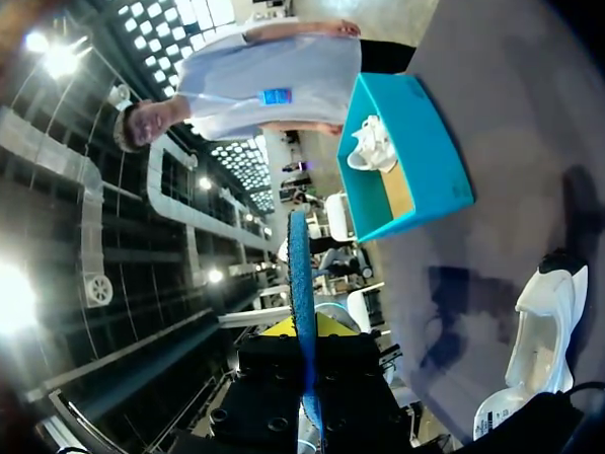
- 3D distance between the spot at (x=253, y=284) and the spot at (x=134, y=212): 4.63 m
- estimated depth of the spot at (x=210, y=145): 6.51 m
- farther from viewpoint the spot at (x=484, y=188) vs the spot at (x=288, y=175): The spot at (x=288, y=175)
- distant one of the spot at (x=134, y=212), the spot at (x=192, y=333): The spot at (x=192, y=333)
